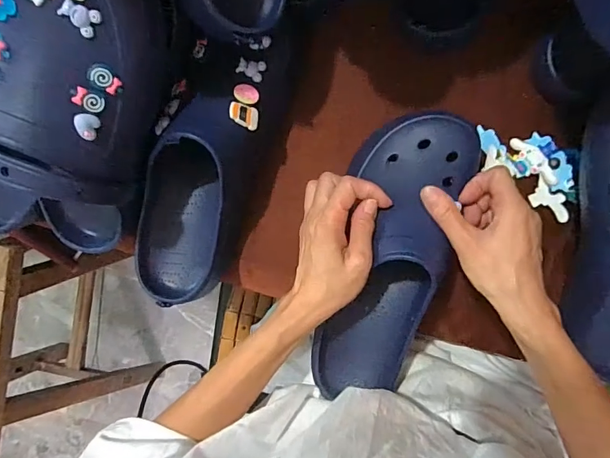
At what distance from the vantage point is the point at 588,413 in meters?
0.328

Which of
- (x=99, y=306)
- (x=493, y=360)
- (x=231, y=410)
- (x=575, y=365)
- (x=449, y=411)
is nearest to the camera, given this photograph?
(x=575, y=365)

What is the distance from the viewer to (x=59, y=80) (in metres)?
0.317

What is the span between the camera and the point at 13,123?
0.319 m

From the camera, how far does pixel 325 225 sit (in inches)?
14.16

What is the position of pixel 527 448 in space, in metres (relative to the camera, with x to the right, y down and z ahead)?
(0.220, 0.217, 0.435)

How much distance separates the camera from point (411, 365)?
1.498 feet

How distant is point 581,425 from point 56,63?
0.473 m

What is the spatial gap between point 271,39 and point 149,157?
15.8 cm

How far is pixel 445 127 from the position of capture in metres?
0.406

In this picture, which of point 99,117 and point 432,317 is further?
point 432,317

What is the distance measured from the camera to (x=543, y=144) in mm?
433

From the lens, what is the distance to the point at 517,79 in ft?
1.479

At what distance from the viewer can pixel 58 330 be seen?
4.312ft

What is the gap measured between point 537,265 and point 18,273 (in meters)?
0.740

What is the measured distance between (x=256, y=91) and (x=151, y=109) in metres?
0.095

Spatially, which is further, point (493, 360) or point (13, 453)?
point (13, 453)

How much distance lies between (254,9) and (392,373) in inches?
13.69

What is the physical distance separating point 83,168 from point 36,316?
1142 millimetres

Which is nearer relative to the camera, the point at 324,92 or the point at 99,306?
the point at 324,92

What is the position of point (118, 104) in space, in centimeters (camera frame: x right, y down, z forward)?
(-14.7, -9.8, 34.2)

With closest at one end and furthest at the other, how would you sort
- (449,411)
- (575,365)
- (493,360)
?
(575,365) < (449,411) < (493,360)

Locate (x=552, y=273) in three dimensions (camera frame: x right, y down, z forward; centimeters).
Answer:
(24.8, 4.5, 43.9)
